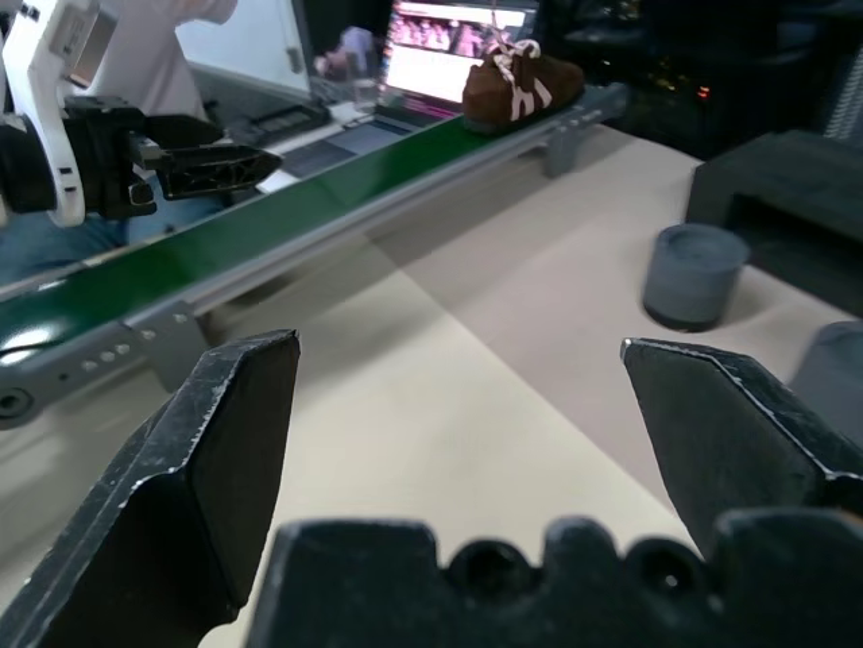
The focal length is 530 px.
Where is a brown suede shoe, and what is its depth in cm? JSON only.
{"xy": [519, 84], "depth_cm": 53.2}
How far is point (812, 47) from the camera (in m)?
0.79
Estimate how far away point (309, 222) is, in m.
0.43
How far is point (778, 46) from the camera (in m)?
0.81
